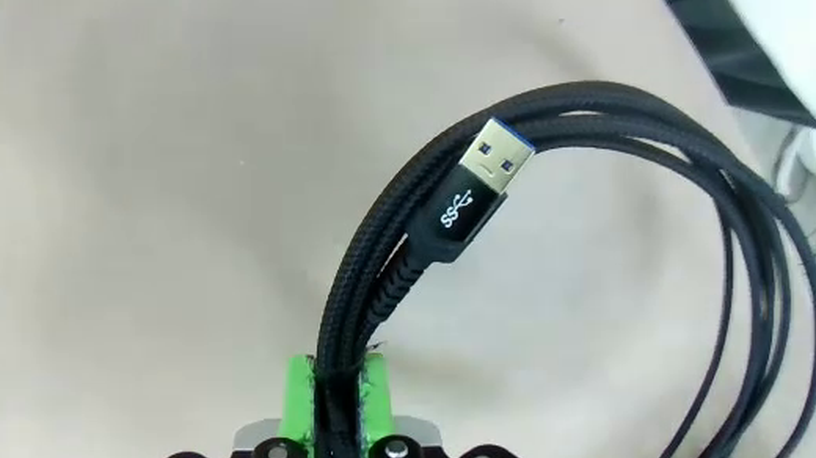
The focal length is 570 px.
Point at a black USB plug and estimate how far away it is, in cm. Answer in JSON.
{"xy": [469, 192], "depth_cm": 11.4}
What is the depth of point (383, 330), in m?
0.237
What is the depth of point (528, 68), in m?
0.208
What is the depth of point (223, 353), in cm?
24.0
